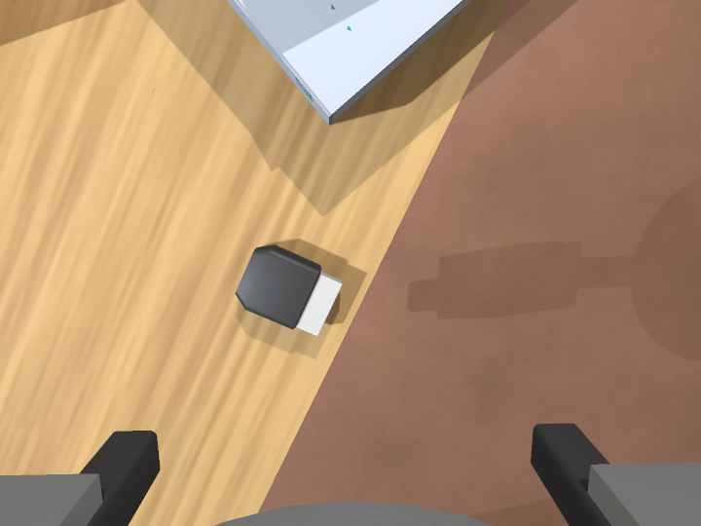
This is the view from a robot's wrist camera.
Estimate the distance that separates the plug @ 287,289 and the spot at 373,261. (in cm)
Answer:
3.8 centimeters
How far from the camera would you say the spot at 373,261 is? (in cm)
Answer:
20.1 centimeters
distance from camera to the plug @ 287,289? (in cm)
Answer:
18.8 centimeters
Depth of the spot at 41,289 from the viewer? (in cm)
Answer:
19.7 centimeters
